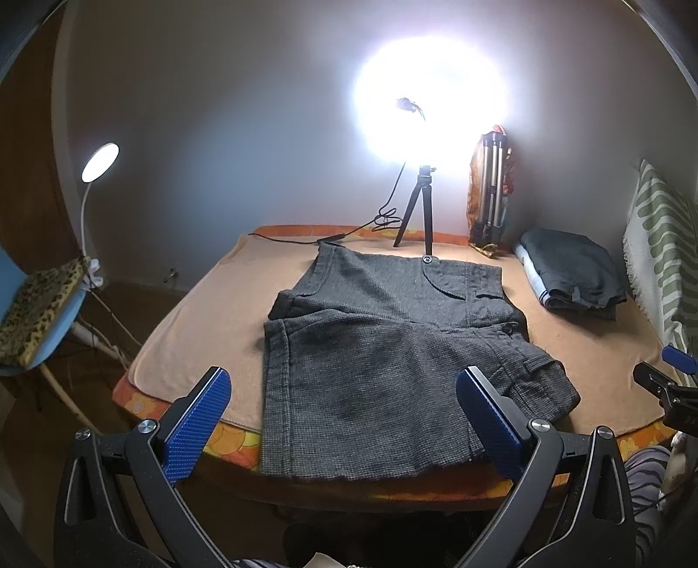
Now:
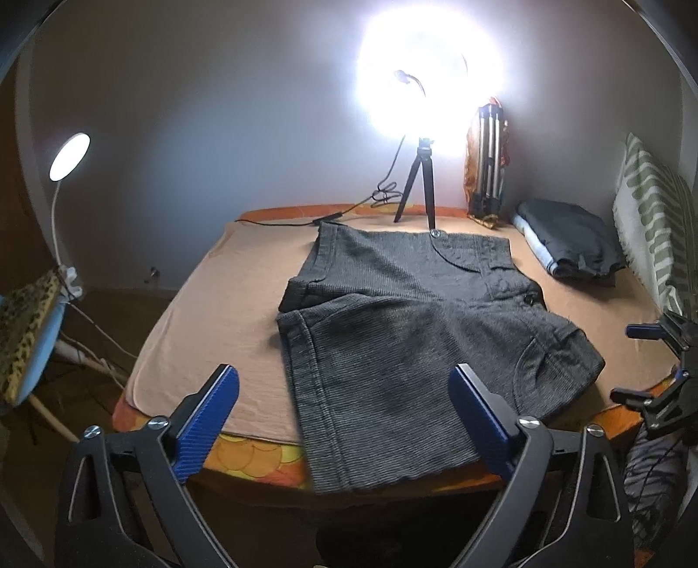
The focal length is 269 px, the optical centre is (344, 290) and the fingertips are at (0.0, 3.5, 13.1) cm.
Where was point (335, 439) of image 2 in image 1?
[288, 432]
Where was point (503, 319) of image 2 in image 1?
[472, 345]
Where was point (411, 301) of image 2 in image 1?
[383, 320]
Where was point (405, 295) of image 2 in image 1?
[379, 315]
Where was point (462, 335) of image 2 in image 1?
[426, 357]
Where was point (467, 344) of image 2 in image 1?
[430, 365]
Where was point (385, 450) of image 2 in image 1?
[331, 450]
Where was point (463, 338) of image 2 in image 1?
[427, 359]
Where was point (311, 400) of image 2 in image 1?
[277, 396]
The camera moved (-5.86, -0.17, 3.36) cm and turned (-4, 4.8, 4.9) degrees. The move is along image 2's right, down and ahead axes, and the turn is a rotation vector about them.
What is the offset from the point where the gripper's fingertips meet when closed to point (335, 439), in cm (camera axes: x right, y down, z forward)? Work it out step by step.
Same point in image 1: (288, 432)
Lens distortion: too large to triangulate
Depth ≈ 22.1 cm
Right of the camera ≈ -0.8 cm
Down from the camera ≈ 13.8 cm
Offset = (right, down, depth) − fingertips = (-0.8, 13.8, 22.1) − (0.0, 3.5, 13.1) = (-0.8, 10.3, 9.0) cm
Between the fingers? no
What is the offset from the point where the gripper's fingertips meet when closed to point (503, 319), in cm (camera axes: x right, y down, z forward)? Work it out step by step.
Same point in image 1: (472, 345)
Lens distortion: too large to triangulate
Depth ≈ 29.4 cm
Right of the camera ≈ 20.0 cm
Down from the camera ≈ 3.6 cm
Offset = (right, down, depth) − fingertips = (20.0, 3.6, 29.4) − (0.0, 3.5, 13.1) = (20.0, 0.1, 16.3) cm
Between the fingers? no
